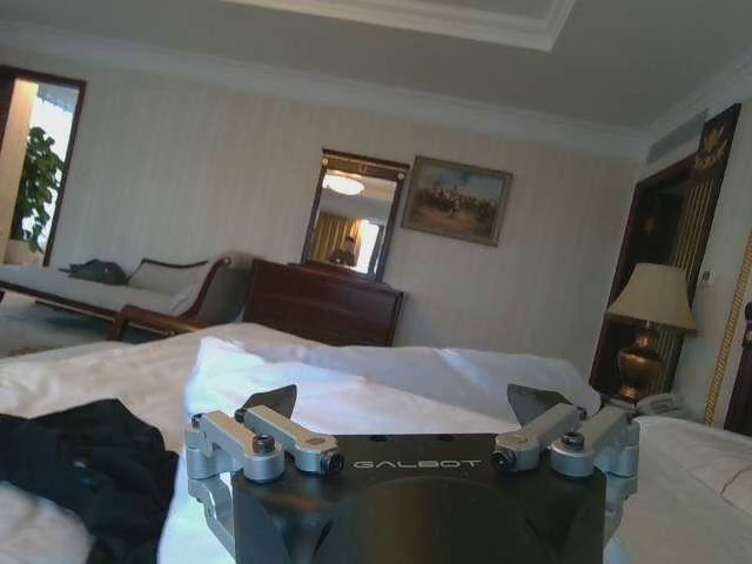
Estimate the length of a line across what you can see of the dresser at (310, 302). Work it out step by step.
Physical size ≈ 110.3 cm
Endpoints: (249, 291), (397, 319)
Size in pixels = √((397 − 249)² + (319 − 291)²) = 151 px
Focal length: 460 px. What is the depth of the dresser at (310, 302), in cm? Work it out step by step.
Distance = focal length × physical size ÷ size in pixels = 460 × 110.3 ÷ 151 = 336.0 cm
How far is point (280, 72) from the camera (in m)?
3.809
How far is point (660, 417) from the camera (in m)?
1.637
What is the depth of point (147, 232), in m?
3.950
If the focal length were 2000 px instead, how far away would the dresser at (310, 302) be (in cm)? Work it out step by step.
Distance = focal length × physical size ÷ size in pixels = 2000 × 110.3 ÷ 151 = 1460.9 cm
